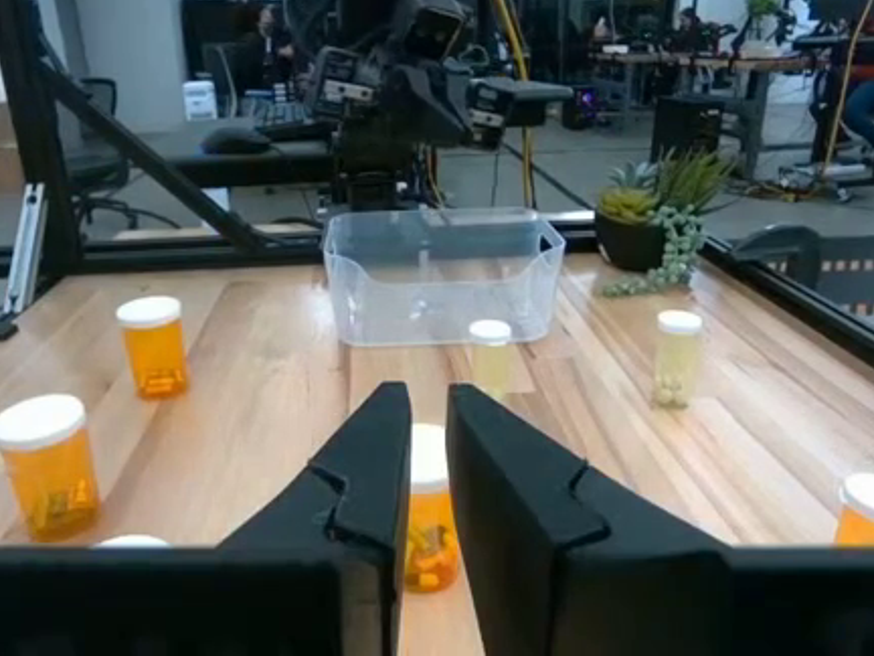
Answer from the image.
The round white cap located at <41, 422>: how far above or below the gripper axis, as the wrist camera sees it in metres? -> Down: 0.120 metres
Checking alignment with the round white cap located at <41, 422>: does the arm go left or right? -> Left
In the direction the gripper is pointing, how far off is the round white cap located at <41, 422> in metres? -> 0.193 metres
